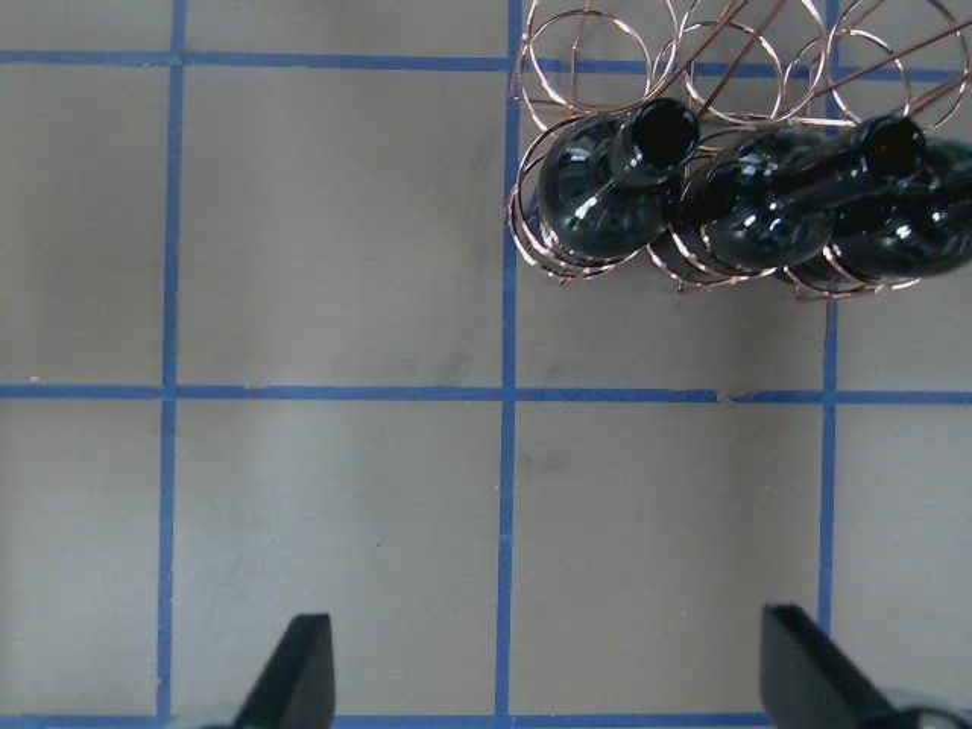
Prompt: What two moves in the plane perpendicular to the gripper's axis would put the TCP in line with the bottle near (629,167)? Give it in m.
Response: 0.042 m right, 0.124 m up

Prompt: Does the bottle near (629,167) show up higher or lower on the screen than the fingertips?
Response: higher

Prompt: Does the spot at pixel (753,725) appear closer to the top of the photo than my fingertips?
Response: no

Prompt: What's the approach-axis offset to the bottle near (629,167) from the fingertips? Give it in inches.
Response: about 4.9 in

